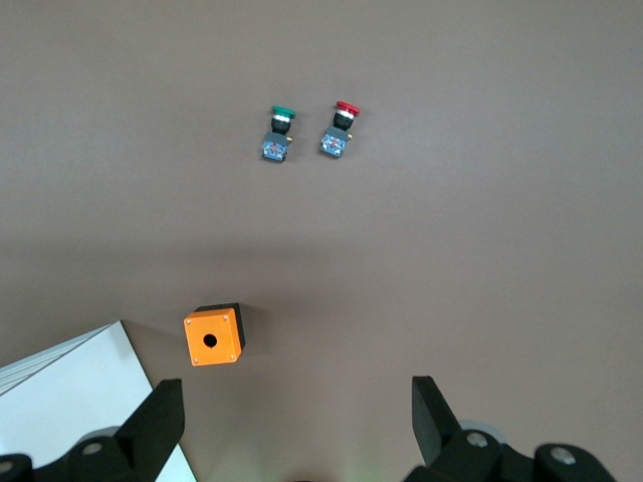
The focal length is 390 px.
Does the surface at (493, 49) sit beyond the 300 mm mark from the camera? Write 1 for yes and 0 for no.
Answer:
1
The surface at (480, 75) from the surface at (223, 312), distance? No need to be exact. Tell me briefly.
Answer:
About 536 mm.
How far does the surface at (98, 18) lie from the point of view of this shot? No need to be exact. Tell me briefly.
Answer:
Depth: 596 mm.
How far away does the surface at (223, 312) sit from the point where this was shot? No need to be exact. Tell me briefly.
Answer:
Maybe 608 mm.
